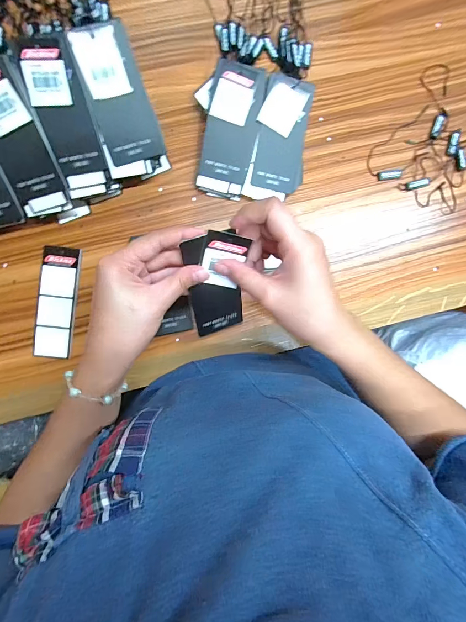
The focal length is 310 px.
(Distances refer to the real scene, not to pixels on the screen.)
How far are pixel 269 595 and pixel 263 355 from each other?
0.774 feet

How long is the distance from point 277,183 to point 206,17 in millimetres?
201

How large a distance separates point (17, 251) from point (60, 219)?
5.8cm

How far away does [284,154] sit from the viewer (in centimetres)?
33.8

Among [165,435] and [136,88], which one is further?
[136,88]

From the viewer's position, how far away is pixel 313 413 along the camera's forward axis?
0.744ft

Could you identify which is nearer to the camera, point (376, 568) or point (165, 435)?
point (376, 568)

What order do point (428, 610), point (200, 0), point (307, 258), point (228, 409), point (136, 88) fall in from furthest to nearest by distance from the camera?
point (200, 0) > point (136, 88) > point (228, 409) > point (307, 258) > point (428, 610)

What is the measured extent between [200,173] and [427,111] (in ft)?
0.92

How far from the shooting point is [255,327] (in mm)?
364

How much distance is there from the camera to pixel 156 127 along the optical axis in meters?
0.31

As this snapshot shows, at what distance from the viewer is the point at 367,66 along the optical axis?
365mm

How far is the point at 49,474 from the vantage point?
25.4cm

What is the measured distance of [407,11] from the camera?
368mm

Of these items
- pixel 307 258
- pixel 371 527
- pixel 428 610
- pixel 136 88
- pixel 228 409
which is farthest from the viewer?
pixel 136 88

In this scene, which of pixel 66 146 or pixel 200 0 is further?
pixel 200 0

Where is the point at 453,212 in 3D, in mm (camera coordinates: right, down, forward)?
(264, -117, 374)

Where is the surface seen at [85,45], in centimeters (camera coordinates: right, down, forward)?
(-12.8, -23.1, 27.1)

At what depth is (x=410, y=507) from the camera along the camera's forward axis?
16.9cm

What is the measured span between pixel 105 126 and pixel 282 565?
0.37m

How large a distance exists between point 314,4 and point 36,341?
1.601 feet

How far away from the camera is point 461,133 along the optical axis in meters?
0.37

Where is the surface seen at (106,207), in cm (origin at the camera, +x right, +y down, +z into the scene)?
(-14.0, -11.5, 34.6)
